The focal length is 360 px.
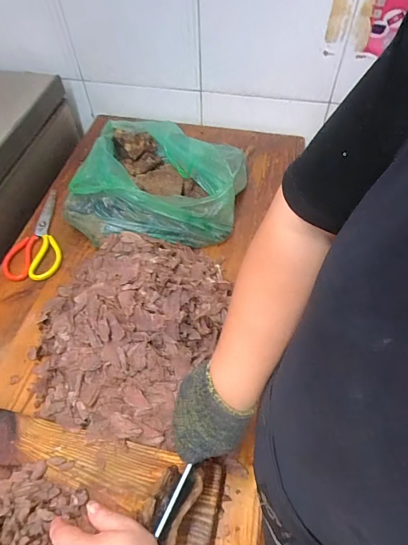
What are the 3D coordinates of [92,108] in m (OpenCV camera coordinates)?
(-0.325, -0.478, 1.056)

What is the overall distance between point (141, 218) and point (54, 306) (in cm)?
24.0

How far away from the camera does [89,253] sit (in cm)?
75.7

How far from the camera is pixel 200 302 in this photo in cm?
61.8

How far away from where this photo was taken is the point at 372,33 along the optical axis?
74.0 cm

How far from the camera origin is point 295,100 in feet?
2.93

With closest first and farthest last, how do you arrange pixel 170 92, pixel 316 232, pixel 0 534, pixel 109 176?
pixel 316 232 → pixel 0 534 → pixel 109 176 → pixel 170 92

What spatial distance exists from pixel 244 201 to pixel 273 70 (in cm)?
31.6

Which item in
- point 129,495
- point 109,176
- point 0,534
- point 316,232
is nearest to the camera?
point 316,232

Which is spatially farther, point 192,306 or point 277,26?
point 277,26

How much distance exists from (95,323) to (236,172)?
0.45 metres

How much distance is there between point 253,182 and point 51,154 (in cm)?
52.2

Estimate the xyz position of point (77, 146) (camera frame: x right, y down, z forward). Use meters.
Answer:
(-0.339, -0.338, 0.973)

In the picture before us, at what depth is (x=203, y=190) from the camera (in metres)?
0.78

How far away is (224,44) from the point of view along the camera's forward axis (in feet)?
2.69

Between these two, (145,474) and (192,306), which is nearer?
(145,474)

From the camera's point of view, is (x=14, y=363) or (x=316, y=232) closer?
(x=316, y=232)

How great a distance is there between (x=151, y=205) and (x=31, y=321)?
12.46 inches

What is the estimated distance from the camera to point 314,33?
0.80 meters

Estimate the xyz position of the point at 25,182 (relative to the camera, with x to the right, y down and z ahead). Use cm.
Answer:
(-42.4, -21.4, 86.1)

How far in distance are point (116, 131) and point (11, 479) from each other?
749mm

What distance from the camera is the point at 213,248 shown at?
0.76 meters

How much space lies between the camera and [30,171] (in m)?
0.88
